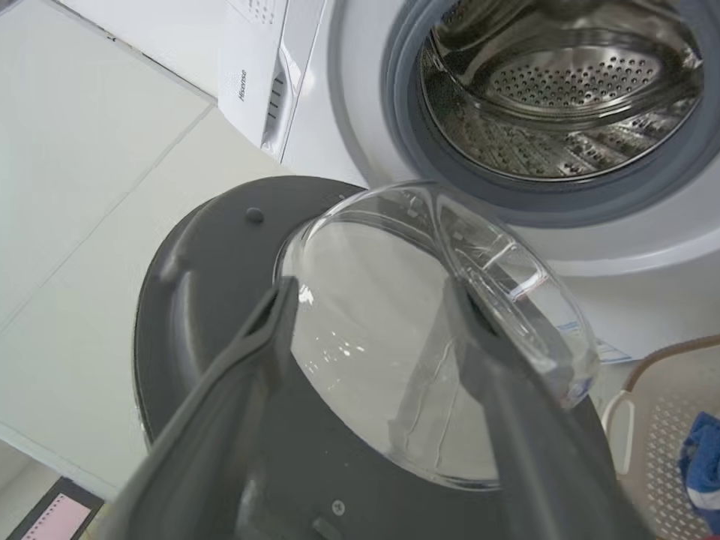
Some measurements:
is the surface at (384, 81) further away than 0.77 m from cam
no
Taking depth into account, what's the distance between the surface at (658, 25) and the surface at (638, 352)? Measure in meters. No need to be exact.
0.53
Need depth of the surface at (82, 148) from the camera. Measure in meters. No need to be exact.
1.19
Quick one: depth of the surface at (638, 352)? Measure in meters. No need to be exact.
0.61
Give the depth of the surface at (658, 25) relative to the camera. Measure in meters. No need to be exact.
0.56
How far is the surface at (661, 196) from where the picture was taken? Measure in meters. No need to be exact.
0.39
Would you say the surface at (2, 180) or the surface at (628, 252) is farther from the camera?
surface at (2, 180)
